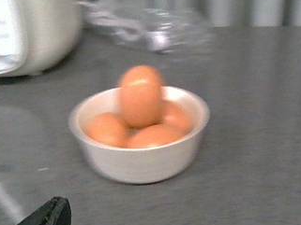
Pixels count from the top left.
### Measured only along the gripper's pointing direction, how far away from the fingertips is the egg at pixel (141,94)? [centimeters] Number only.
21.2

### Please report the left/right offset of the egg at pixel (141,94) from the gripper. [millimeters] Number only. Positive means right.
-47

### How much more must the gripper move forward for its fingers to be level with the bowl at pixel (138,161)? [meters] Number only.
0.165

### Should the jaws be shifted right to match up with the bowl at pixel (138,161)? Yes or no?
No

